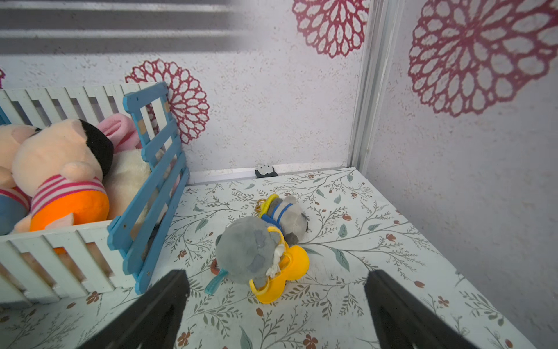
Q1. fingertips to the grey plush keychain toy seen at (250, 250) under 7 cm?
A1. no

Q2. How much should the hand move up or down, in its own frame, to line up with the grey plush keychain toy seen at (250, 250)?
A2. down: 9.1 cm

